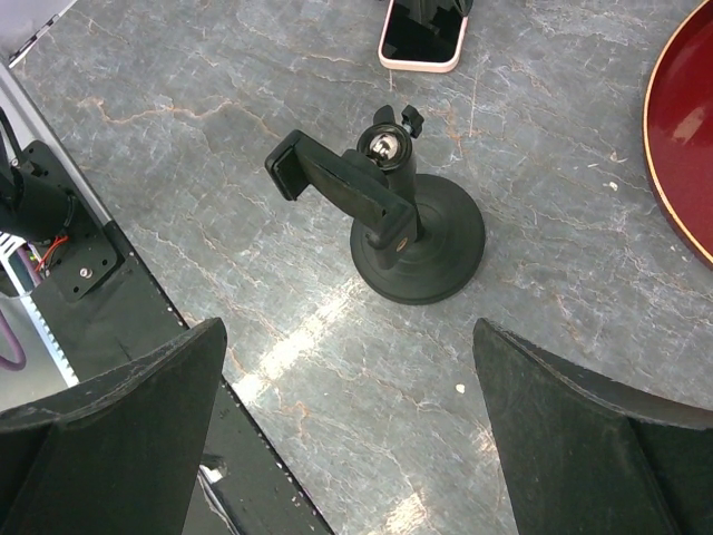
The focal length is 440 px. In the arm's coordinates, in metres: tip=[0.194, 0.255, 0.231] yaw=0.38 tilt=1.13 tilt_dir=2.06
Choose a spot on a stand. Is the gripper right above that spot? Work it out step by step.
Stand: at (401, 217)
Spot straight below the gripper: (412, 359)
Error right in the picture ≈ 0.016 m (measured parallel to the ground, though from here the point appears left of the landing spot)
Error up in the picture ≈ 0.048 m
Picture right, in the arm's axes = (cos(yaw), sin(yaw)) = (cos(0.38), sin(0.38)) = (0.929, 0.371)
Picture up, in the arm's axes = (-sin(yaw), cos(yaw)) = (-0.371, 0.929)
Move = error right * picture right + error up * picture up = 0.016 * (0.929, 0.371) + 0.048 * (-0.371, 0.929) = (-0.003, 0.051) m
Target = tip + move = (0.194, 0.255) + (-0.003, 0.051) = (0.191, 0.306) m
Length of the move = sqrt((-0.003)^2 + 0.051^2) = 0.051 m
Lined up (within 0.02 m)? 0.051 >= 0.02, so no
